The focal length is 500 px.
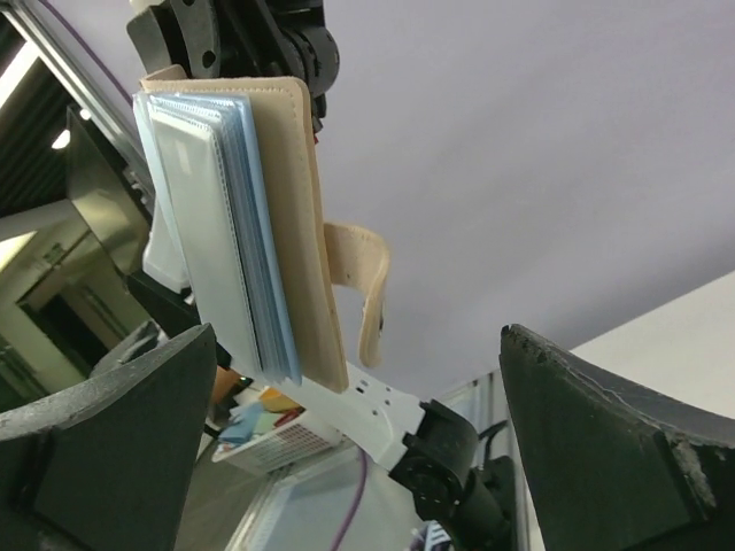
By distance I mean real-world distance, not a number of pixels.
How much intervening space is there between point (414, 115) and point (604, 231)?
30.7 cm

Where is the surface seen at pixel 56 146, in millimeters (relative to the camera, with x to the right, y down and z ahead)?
(-2395, -995, 3769)

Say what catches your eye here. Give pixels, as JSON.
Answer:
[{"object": "holder", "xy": [279, 218]}]

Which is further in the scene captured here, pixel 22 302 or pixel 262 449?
pixel 22 302

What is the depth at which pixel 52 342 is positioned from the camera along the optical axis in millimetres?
4434

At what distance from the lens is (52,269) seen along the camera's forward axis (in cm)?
447.6

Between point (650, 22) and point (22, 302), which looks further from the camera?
point (22, 302)

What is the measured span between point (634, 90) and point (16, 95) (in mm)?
3546

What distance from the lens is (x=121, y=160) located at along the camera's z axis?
78.9 cm

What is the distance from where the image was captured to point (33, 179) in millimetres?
3919

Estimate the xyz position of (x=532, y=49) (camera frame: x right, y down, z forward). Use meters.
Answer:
(0.206, -0.283, 0.622)

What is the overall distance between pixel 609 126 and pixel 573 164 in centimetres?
6.1

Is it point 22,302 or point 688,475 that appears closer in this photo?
point 688,475

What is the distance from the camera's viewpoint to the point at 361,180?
2.427 feet

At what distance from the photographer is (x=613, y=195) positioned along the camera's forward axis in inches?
26.15

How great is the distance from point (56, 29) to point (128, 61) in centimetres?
12.0

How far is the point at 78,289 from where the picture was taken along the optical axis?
4525 millimetres

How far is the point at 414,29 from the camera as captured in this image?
2.116ft
